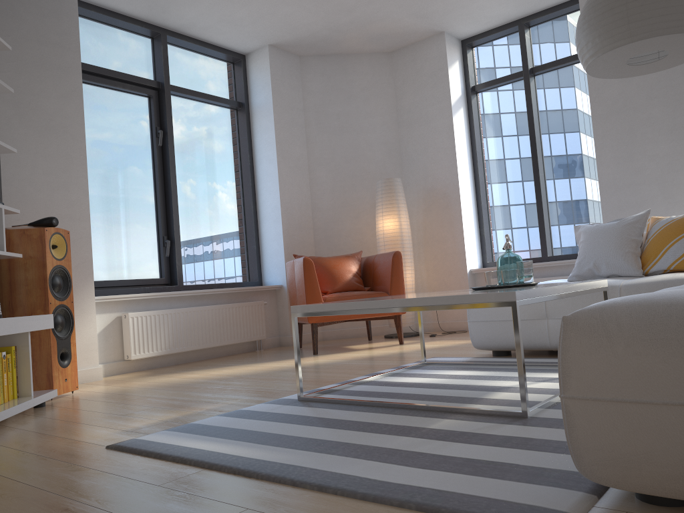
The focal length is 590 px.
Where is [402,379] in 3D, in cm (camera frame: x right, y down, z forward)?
(31, 64, 308)

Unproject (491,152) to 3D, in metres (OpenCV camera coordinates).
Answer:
(1.55, -1.08, 6.13)

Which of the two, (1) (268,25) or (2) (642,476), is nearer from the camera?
(2) (642,476)

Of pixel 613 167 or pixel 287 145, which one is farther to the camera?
pixel 287 145

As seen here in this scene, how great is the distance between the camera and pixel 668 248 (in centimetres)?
358

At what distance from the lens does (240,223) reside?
6008 mm

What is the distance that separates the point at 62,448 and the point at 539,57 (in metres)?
5.38

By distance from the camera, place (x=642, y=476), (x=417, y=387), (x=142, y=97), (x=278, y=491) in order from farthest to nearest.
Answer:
(x=142, y=97) → (x=417, y=387) → (x=278, y=491) → (x=642, y=476)

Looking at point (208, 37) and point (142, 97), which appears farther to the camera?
point (208, 37)

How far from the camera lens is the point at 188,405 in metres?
2.88

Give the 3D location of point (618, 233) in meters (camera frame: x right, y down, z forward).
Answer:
(1.80, -0.15, 3.84)

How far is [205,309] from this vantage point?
5.05 m

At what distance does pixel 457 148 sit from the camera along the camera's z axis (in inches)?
233

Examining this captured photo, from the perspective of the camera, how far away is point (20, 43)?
13.3 feet

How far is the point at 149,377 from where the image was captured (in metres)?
4.19

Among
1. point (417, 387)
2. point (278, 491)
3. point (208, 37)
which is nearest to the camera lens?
point (278, 491)

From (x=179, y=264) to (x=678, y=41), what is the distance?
4075 mm

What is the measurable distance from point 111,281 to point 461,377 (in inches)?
123

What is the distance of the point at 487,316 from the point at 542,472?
2.27m

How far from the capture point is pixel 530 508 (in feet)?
4.05

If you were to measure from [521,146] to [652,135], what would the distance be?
1.37m

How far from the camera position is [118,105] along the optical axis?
5.08 metres

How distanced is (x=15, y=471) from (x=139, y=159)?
368cm
